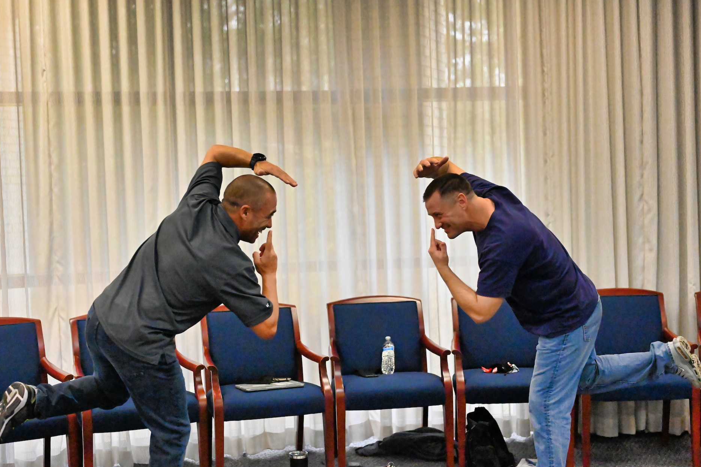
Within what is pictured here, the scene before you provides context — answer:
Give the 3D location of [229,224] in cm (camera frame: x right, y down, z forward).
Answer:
(-49, -4, 278)

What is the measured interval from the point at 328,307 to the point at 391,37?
1910mm

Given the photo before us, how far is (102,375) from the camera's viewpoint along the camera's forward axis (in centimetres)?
295

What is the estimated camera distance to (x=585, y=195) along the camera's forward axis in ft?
15.6

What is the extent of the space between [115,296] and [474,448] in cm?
223

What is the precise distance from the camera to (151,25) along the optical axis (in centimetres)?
460

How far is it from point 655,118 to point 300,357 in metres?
2.97

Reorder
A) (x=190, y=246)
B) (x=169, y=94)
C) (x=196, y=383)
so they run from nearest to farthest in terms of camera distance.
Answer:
(x=190, y=246) < (x=196, y=383) < (x=169, y=94)

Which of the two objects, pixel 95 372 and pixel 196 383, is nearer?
pixel 95 372

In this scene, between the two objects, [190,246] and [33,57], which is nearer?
[190,246]

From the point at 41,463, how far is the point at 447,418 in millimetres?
2610

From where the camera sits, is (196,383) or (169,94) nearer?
(196,383)

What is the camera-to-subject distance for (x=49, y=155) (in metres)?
4.49

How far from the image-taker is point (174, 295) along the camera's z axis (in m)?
2.75

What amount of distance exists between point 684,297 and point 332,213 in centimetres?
253

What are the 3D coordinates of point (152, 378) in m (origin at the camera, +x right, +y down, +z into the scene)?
(-0.80, 0.59, 2.78)

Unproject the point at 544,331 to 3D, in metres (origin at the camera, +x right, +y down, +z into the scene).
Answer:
(0.85, 0.43, 2.95)

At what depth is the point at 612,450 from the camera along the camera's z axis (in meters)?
4.36

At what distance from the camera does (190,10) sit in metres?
4.64

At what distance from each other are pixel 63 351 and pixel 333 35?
2.79m

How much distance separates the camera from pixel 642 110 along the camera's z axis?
187 inches

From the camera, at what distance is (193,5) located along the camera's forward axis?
181 inches

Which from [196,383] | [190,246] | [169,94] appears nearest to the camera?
[190,246]
